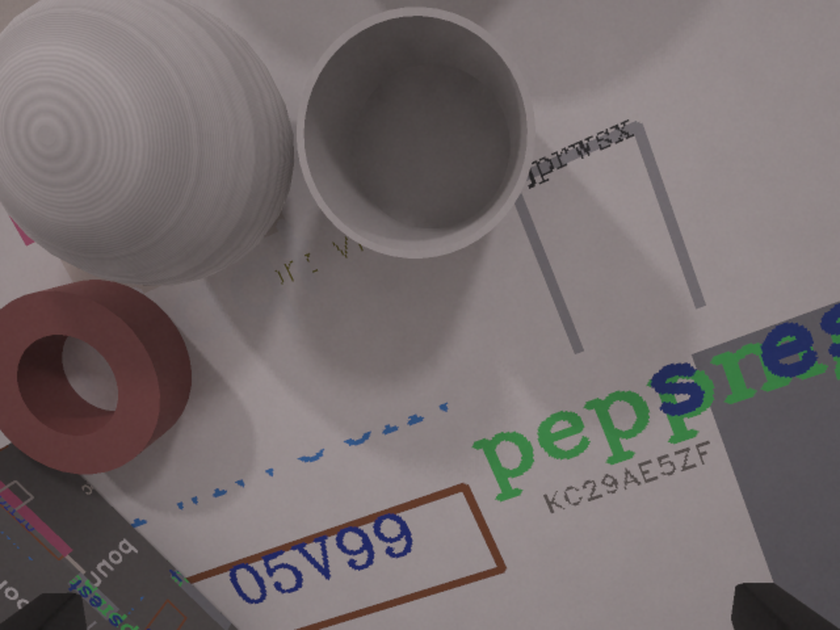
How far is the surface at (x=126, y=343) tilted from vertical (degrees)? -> 90°.
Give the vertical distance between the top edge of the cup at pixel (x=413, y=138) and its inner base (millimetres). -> 42 mm.
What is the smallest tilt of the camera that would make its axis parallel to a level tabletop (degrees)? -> 75°.
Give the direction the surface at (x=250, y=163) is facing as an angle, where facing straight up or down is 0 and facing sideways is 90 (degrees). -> 63°.
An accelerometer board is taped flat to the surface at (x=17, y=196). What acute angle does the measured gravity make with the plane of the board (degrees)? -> 62°.
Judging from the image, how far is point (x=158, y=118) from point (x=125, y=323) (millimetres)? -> 77 mm.
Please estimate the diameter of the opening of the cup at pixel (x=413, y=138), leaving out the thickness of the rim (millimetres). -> 47 mm.
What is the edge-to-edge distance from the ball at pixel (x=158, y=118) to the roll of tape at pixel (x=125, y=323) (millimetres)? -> 20 mm.
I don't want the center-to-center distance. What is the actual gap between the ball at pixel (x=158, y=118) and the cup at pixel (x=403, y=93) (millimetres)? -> 6 mm.
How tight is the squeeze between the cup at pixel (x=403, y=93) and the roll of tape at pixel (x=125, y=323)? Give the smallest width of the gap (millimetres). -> 73 mm.
